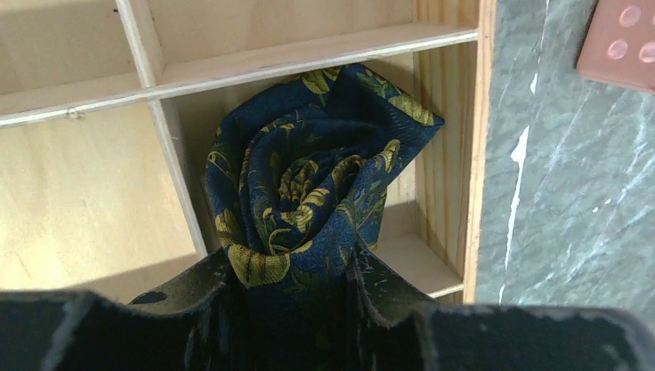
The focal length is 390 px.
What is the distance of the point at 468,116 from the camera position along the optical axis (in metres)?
0.149

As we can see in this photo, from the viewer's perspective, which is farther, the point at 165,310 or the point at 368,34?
the point at 368,34

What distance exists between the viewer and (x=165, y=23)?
14.0 cm

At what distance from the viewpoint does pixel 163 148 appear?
11.4 cm

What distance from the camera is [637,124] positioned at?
24.2 centimetres

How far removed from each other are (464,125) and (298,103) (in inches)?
2.67

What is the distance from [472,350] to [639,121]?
28.4cm

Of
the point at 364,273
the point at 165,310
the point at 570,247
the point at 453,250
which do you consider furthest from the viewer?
the point at 570,247

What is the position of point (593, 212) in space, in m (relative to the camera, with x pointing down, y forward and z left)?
(0.018, 0.265, -0.182)

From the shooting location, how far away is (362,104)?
0.163 m

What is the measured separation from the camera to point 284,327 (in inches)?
4.20

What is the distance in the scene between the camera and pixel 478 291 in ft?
0.863

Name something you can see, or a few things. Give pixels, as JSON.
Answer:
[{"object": "wooden tray", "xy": [299, 51]}]

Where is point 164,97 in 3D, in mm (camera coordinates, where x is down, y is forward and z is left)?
(-25, 109, 47)

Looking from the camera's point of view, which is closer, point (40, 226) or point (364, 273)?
point (364, 273)

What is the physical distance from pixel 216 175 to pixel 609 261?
12.15 inches

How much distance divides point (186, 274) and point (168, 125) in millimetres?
47

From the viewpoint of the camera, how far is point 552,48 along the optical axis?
0.201 m
